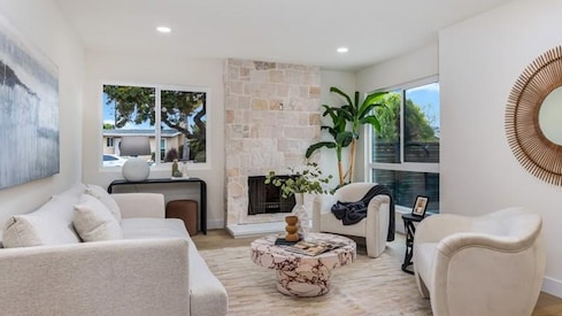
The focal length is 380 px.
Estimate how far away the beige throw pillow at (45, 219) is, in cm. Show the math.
Endpoints: (1, 241), (77, 235)
Actual size ≈ 37.0 cm
Apparent size = √((77 − 1)² + (241 − 235)²) = 76 px
Depth = focal length × actual size / apparent size = 380 × 37.0 / 76 = 185.0 cm
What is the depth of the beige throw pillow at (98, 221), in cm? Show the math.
Endpoints: (72, 222), (119, 222)
Actual size ≈ 27.8 cm
Apparent size = 119 − 72 = 47 px
Depth = focal length × actual size / apparent size = 380 × 27.8 / 47 = 224.8 cm
